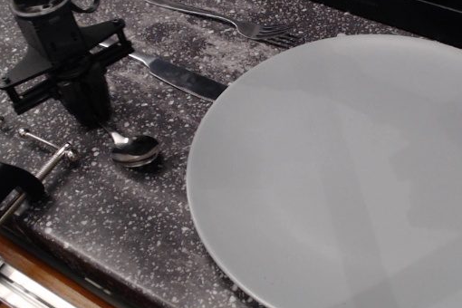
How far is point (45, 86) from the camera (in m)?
0.411
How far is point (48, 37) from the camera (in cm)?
38.3
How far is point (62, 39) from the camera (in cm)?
39.2
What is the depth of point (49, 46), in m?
0.387
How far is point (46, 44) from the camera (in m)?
0.385
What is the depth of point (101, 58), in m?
0.431
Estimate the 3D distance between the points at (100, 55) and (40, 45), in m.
0.050
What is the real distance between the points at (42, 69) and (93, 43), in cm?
4.2
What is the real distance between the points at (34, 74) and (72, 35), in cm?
3.8
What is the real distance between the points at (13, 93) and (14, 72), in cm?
1.6
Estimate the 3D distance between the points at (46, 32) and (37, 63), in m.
0.033
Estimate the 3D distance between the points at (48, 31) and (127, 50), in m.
0.073
